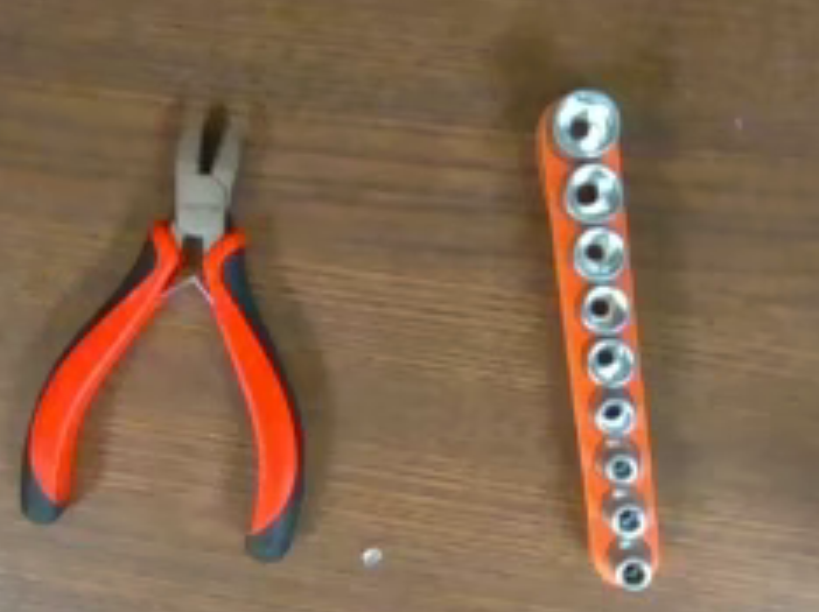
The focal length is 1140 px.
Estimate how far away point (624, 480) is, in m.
0.275
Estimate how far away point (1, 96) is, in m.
0.288
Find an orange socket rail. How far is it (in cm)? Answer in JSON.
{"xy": [575, 141], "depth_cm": 26.5}
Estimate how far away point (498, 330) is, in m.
0.288
